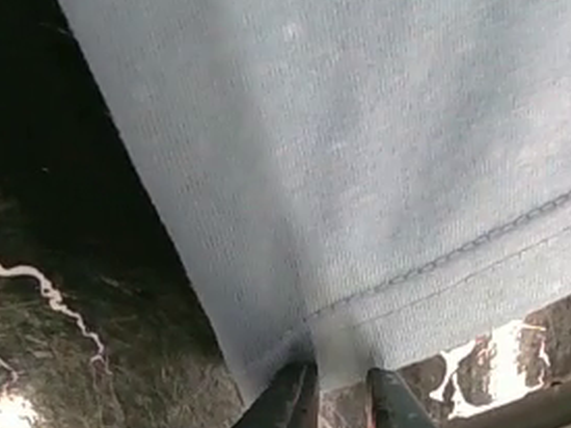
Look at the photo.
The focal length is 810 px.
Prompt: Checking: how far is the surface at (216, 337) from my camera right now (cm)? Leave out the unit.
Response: 14.1

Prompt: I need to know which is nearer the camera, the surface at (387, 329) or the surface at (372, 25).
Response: surface at (372, 25)

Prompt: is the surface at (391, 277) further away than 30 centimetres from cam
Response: No.

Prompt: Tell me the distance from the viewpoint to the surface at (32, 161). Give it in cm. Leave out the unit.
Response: 11.6

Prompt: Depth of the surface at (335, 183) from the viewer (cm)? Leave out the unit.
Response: 12.6

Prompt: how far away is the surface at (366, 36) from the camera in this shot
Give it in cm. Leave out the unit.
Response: 11.5

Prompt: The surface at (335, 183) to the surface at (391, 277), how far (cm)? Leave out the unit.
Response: 2.2

